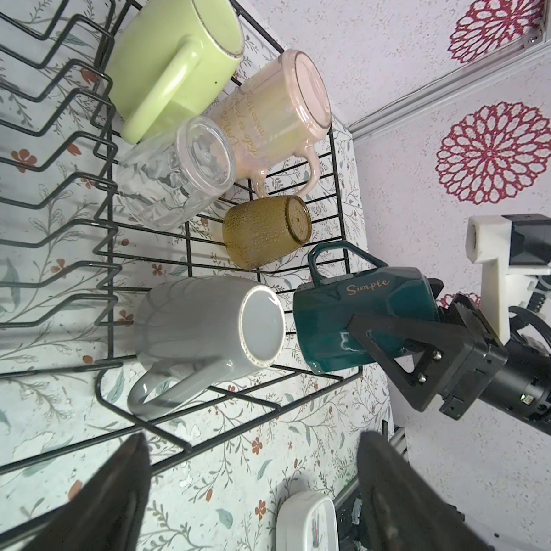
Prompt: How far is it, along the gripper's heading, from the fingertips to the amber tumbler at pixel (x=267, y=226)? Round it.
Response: 0.25 metres

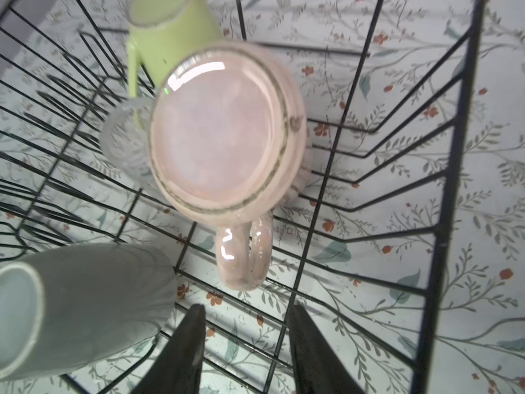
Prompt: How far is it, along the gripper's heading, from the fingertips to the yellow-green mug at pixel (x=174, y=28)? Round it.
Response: 0.13 metres

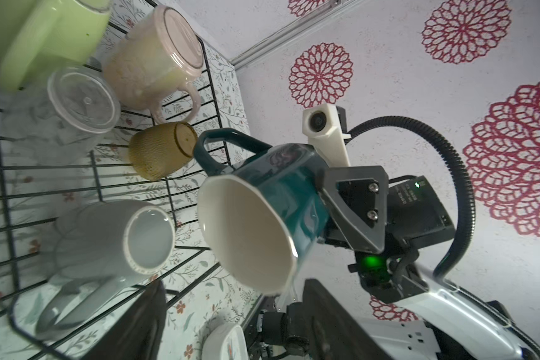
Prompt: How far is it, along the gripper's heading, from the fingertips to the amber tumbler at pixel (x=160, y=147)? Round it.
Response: 0.20 metres

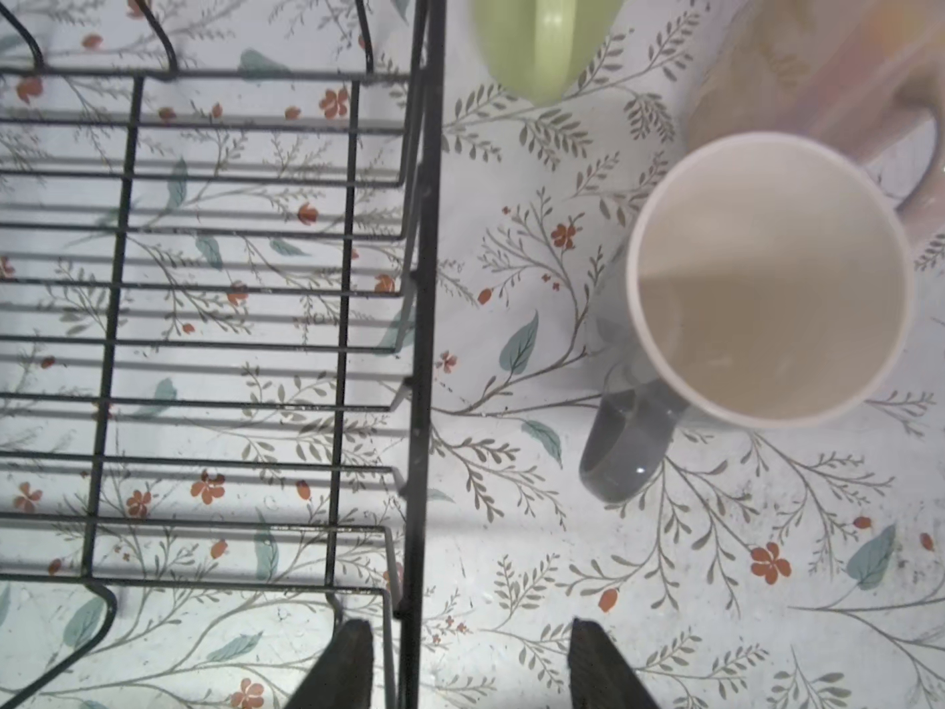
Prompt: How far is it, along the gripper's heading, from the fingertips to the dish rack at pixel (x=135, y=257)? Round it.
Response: 0.18 metres

